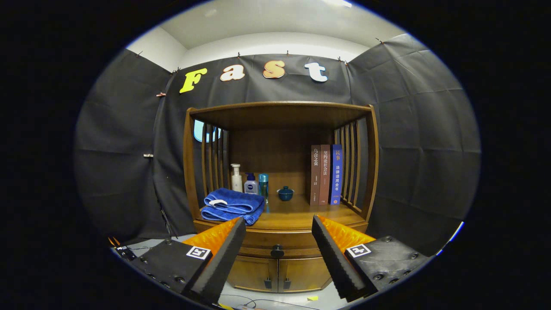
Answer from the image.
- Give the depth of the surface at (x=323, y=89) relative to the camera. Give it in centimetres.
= 105.8
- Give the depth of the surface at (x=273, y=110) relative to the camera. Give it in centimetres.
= 38.8
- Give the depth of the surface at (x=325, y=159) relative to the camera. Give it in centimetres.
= 51.9
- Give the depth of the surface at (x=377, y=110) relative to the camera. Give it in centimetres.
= 84.8
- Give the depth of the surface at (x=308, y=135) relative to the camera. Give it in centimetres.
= 68.8
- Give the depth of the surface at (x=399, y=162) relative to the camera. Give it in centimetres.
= 67.4
